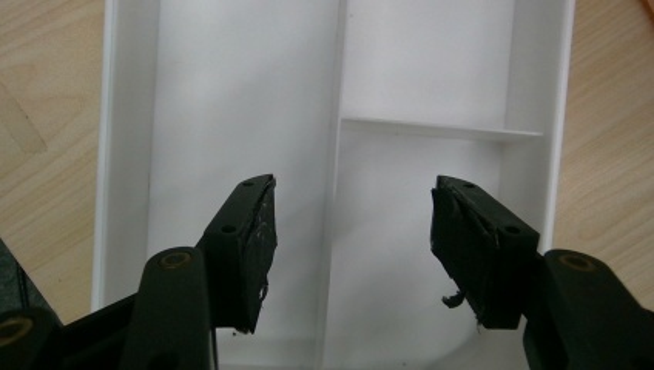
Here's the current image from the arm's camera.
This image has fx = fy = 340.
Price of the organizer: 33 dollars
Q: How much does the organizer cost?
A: 33 dollars
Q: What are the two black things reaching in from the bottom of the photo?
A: They are the fingers of a gripper.
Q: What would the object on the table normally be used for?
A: Holding and sorting small items
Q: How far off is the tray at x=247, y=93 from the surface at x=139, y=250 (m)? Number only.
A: 0.081
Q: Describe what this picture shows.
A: Two black gripper fingers are held above an empty white divided tray on a light wooden surface.
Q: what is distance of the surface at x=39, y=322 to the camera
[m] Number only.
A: 0.054
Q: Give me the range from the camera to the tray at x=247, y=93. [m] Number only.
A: 0.143
